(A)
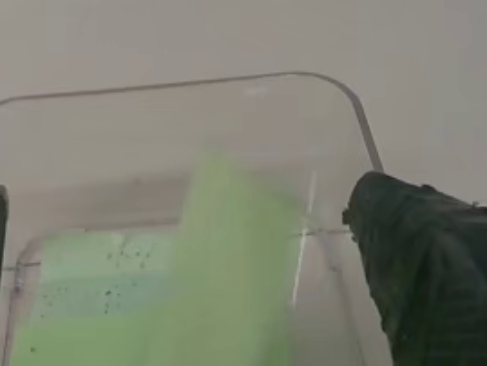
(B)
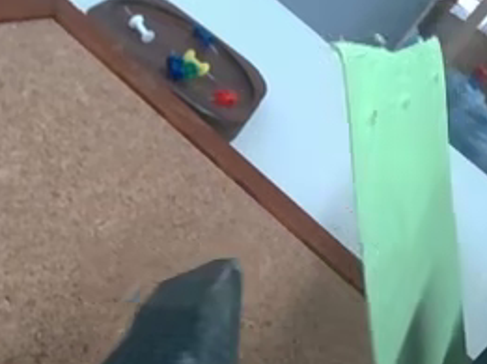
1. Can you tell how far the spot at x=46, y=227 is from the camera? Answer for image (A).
around 0.225 metres
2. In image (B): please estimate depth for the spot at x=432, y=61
around 0.114 metres
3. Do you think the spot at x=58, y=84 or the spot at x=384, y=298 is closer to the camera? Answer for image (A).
the spot at x=384, y=298
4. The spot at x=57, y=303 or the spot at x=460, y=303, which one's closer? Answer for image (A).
the spot at x=460, y=303
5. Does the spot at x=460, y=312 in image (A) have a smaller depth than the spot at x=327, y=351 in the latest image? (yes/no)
yes
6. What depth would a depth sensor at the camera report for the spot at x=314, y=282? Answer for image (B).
around 0.282 metres
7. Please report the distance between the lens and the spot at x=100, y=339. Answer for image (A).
around 0.186 metres
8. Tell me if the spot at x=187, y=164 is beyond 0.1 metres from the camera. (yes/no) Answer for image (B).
yes
